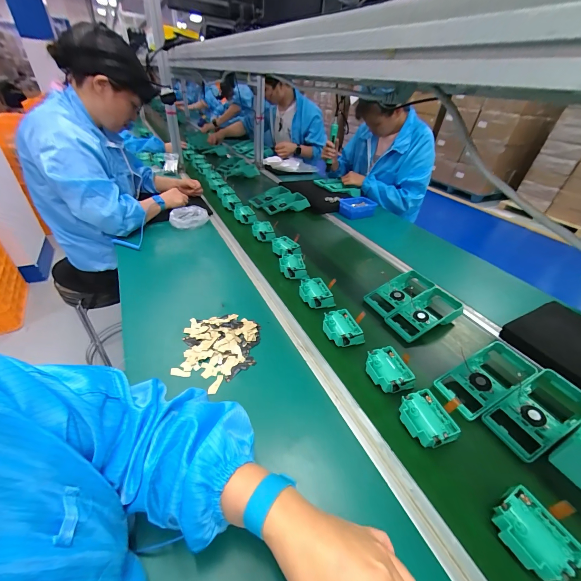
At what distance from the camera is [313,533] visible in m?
0.228

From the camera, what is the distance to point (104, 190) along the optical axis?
2.448 ft

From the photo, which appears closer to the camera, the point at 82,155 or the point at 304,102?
the point at 82,155

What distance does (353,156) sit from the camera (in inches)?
55.98

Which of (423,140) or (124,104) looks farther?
(423,140)

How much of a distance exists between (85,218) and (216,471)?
2.605 feet

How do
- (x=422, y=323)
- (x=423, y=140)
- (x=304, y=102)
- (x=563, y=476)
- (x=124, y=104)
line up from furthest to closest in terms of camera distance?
(x=304, y=102), (x=423, y=140), (x=124, y=104), (x=422, y=323), (x=563, y=476)

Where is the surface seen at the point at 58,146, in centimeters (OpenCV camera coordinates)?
(-58.9, -36.6, 67.9)

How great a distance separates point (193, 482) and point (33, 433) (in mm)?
136

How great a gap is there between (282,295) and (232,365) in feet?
0.895

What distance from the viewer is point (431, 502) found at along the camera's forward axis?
36.0 centimetres

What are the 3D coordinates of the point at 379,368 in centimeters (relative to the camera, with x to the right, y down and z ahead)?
(16.1, 14.1, 48.2)

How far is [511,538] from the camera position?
0.310m

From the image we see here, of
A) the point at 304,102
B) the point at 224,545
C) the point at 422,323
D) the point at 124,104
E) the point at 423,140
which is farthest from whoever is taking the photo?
the point at 304,102

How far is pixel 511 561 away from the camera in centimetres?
31.8

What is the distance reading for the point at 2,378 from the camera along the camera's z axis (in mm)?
213

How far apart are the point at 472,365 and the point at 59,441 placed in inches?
24.32

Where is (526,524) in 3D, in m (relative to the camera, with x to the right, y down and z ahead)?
(0.281, 0.277, 0.318)

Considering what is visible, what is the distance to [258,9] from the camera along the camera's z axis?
842 mm

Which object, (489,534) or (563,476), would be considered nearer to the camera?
(489,534)

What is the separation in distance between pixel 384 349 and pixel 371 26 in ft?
1.516

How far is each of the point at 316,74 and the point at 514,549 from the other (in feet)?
2.060

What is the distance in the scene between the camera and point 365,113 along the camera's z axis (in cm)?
112.3
